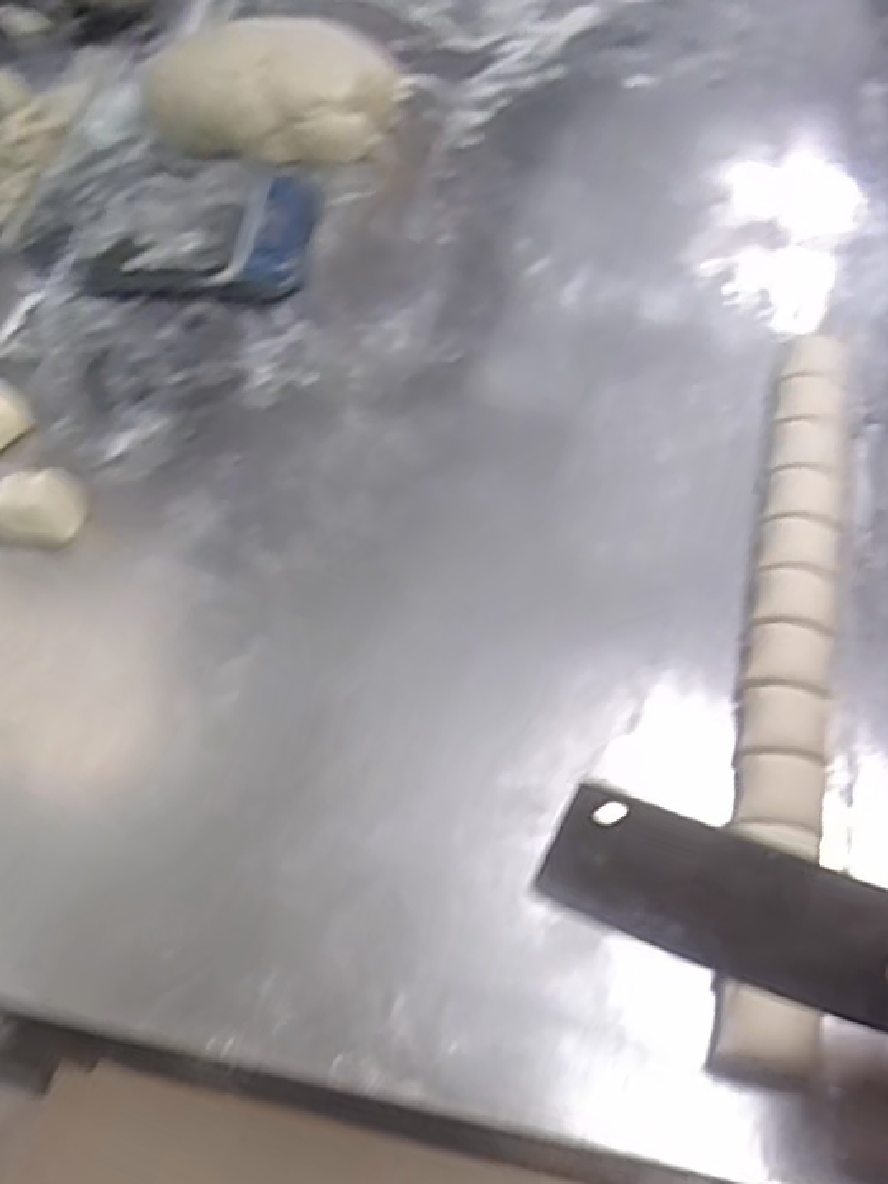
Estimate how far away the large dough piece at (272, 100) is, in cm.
100.6
